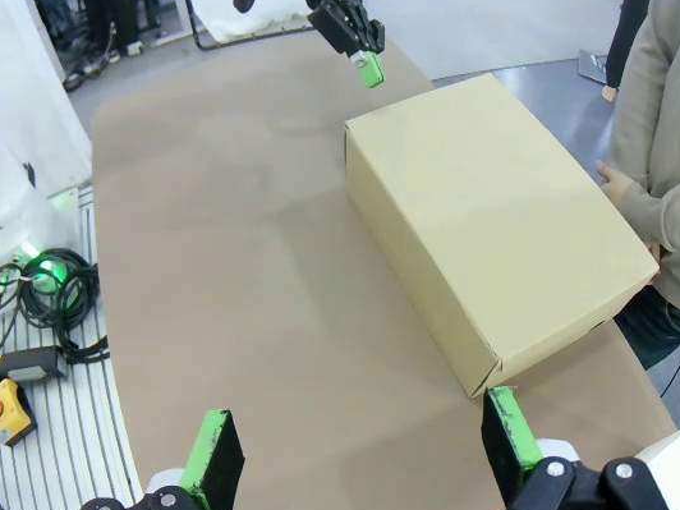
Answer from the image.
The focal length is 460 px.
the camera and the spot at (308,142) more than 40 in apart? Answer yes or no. no
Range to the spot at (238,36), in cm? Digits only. 251.6
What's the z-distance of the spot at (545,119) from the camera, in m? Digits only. 2.070
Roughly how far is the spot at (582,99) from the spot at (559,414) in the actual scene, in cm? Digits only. 227.2
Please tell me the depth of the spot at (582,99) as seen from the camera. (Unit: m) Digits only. 2.175
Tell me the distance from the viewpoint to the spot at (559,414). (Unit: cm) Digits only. 45.0
